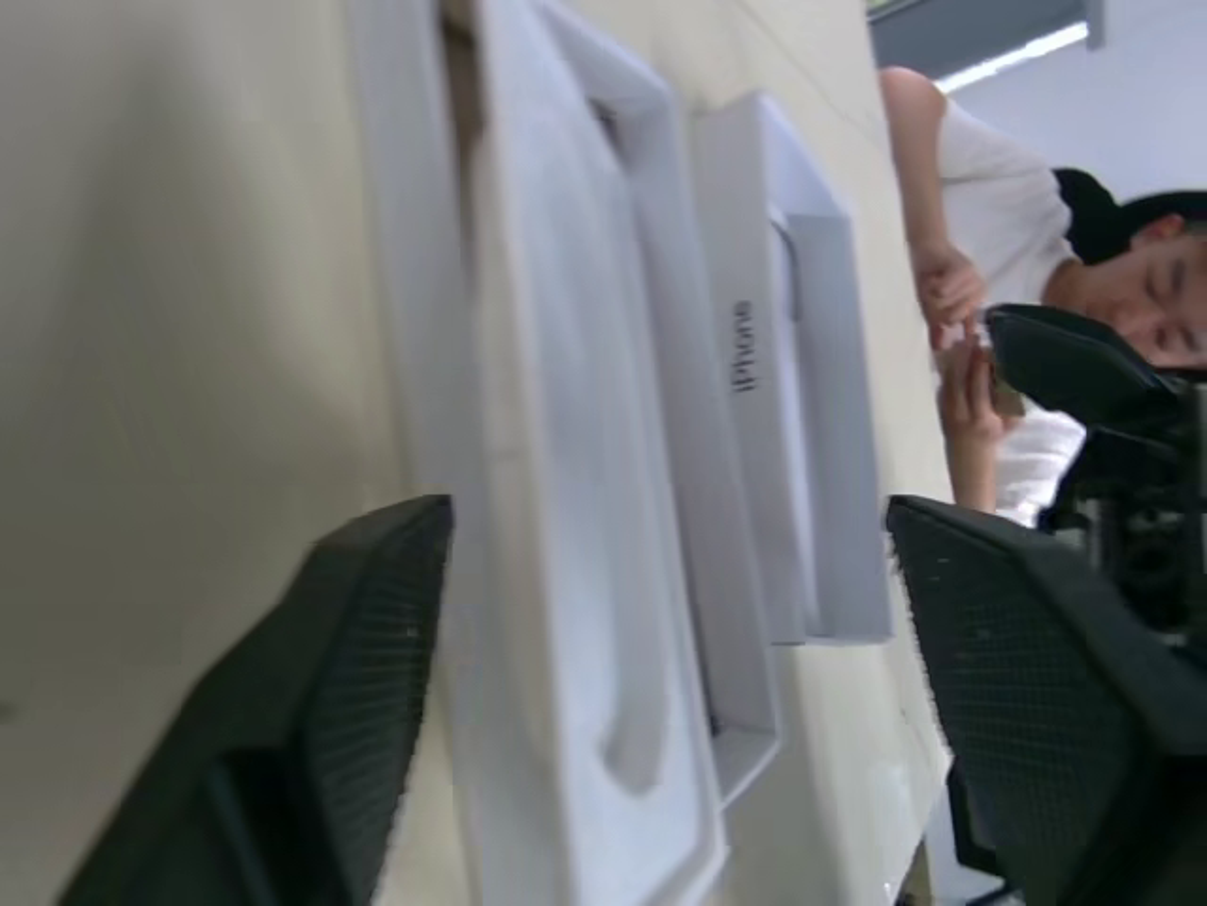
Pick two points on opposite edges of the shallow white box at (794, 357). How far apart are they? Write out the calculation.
True size ≈ 18.2 cm
Edge pixels: (759, 95), (833, 642)
Size in pixels = √((833 - 759)² + (642 - 95)²) = 552 px
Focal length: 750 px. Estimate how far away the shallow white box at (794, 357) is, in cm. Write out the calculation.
Depth = focal length × true size / size in pixels = 750 × 18.2 / 552 = 24.7 cm
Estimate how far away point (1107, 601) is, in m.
0.07
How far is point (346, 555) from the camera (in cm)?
7.6
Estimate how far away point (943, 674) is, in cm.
8.9
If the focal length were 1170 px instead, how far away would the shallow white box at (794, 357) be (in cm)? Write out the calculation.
Depth = focal length × true size / size in pixels = 1170 × 18.2 / 552 = 38.6 cm
